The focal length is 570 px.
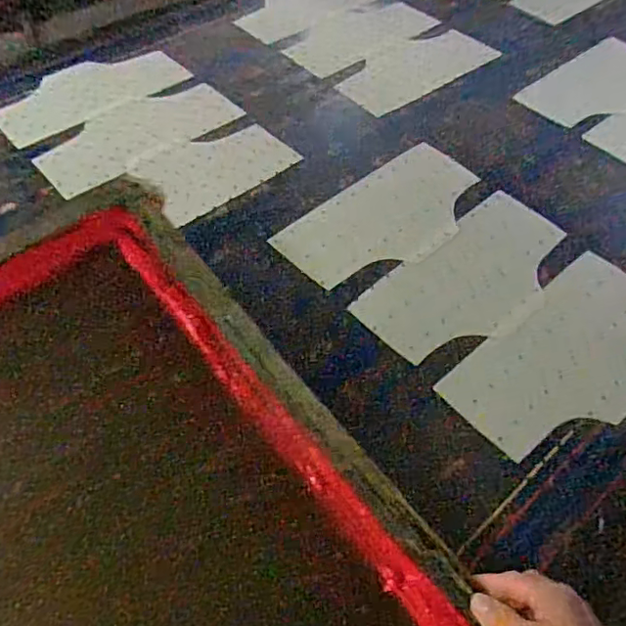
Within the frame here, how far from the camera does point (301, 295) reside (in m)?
0.726

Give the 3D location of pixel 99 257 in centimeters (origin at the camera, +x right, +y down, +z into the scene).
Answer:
(-24.9, -6.4, 66.2)

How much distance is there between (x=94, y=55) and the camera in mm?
1115

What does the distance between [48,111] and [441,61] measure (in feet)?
2.361

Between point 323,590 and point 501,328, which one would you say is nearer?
point 323,590

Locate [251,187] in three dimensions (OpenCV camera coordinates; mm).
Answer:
(-93, -191, 862)

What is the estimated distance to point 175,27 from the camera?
116.3cm

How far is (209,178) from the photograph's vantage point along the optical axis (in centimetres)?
85.8

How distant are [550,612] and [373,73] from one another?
0.927 metres

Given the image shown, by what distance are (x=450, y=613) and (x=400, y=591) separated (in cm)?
4.6

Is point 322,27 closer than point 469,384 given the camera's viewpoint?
No

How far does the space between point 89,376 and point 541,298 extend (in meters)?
0.555

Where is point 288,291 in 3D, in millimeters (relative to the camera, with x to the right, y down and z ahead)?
(-32, -27, 728)

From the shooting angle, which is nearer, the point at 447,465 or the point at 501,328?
the point at 447,465

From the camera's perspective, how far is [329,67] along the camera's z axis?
42.04 inches

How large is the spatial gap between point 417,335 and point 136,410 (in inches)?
13.43

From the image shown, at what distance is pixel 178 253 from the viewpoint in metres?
0.645

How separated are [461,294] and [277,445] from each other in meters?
0.319

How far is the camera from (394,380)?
664 millimetres

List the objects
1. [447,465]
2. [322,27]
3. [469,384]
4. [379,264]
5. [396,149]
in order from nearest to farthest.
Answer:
1. [447,465]
2. [469,384]
3. [379,264]
4. [396,149]
5. [322,27]

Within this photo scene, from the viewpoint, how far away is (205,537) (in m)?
0.569

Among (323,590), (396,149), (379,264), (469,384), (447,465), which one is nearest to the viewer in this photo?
(323,590)

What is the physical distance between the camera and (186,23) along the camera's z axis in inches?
46.18
